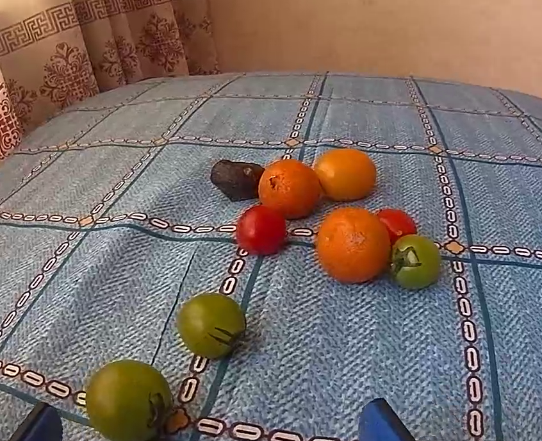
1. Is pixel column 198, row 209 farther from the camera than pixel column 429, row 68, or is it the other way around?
pixel column 429, row 68
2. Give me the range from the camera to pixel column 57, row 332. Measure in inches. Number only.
7.0
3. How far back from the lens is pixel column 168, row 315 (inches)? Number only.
7.5
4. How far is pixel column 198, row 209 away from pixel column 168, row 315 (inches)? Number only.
3.8
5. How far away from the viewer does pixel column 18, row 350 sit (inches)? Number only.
6.7
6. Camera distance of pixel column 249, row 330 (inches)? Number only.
7.1
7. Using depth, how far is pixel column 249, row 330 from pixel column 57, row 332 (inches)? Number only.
4.0
